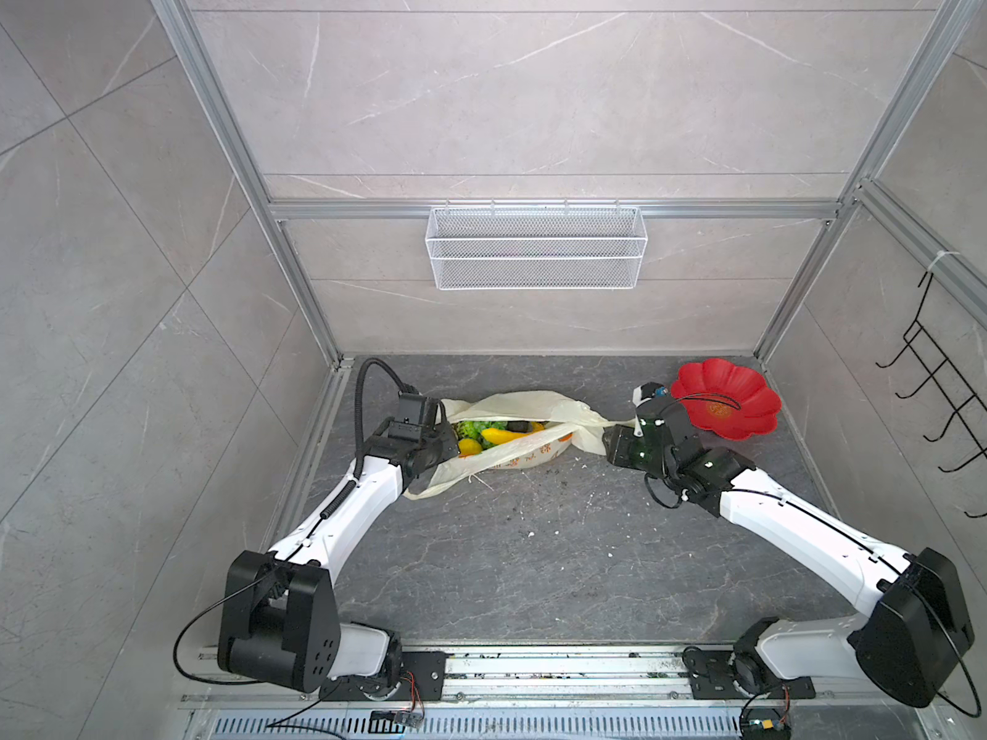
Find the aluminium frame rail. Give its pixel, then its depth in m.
(213, 93), 0.766 m
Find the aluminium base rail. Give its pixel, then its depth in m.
(641, 693), 0.742 m
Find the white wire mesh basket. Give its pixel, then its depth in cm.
(464, 254), 95.5 cm
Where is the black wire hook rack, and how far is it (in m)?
(958, 398), 0.722 m
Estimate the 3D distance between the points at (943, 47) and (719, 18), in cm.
36.6
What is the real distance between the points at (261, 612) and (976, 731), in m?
1.05
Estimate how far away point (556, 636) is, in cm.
79.6
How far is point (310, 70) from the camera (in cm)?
75.7
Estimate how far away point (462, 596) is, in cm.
83.6
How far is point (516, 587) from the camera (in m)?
0.85
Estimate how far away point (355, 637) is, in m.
0.57
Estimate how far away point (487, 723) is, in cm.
71.2
